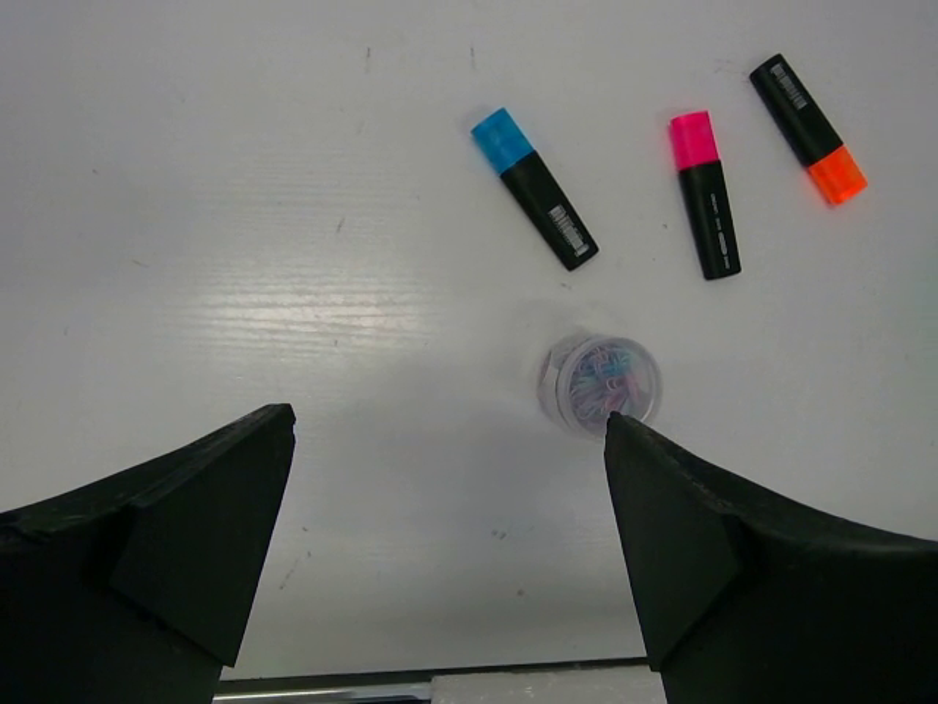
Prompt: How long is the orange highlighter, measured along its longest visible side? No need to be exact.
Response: 4 inches

